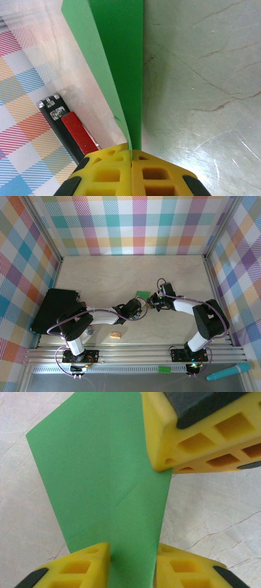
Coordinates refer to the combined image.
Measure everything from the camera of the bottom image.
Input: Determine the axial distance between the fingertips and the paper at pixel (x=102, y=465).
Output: 3.8 cm in the pointing direction.
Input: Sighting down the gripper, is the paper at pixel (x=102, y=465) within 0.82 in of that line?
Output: No
